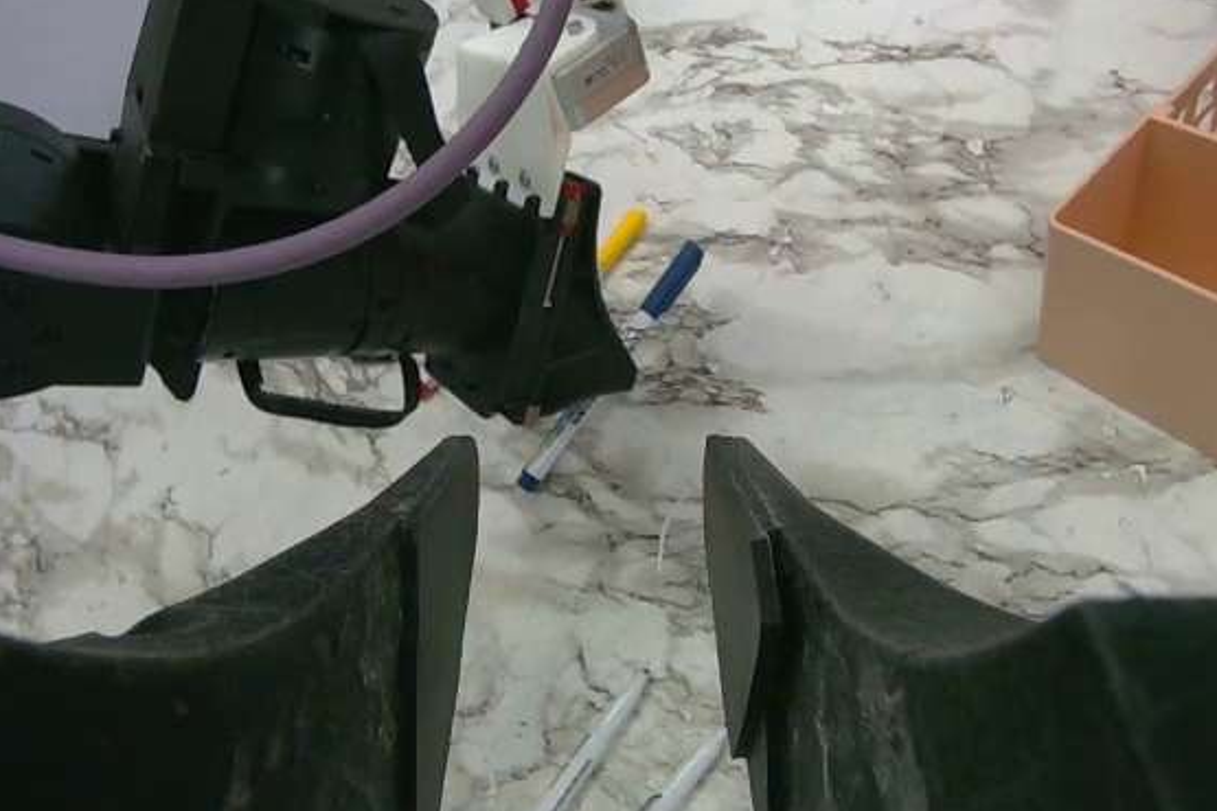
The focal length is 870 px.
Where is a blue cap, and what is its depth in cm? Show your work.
Location: (687, 259)
Edge pixels: (650, 314), (698, 245)
Size in the image = sqrt((698 - 650)**2 + (314 - 245)**2) = 84 px
Physical size ~ 4.1 cm
Depth = focal length * physical size / size in the image = 870 * 4.1 / 84 = 42.5 cm
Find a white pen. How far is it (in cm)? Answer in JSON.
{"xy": [575, 774], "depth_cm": 32.9}
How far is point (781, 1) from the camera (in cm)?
57.1
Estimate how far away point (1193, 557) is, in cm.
30.7
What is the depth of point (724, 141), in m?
0.51
